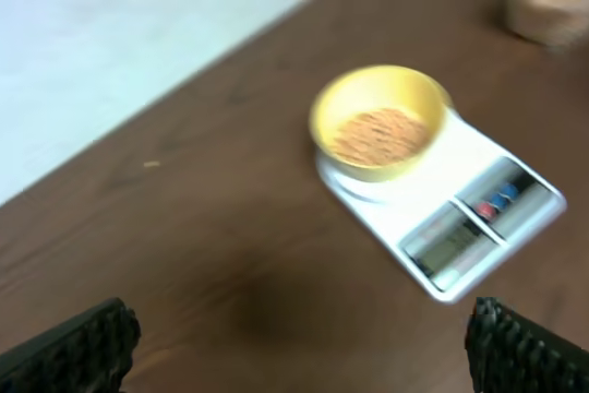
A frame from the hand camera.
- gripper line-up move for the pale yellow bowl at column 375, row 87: 0.072 meters to the right, then 0.014 meters up
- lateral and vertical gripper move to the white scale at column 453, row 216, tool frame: 0.135 meters to the right, then 0.084 meters down
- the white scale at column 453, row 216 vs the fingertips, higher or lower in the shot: higher
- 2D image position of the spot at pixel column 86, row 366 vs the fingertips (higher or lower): lower
